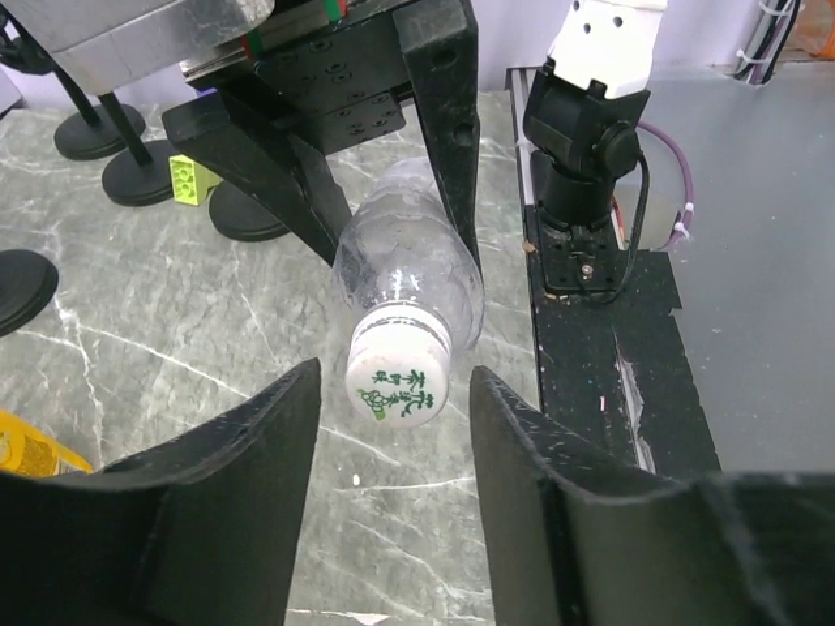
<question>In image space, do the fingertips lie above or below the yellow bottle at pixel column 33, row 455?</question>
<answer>Above.</answer>
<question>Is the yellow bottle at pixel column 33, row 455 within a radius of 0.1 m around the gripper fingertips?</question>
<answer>No.</answer>
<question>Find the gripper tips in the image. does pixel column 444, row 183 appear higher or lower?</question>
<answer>Higher.</answer>
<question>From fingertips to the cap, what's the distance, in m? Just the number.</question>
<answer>0.015</answer>
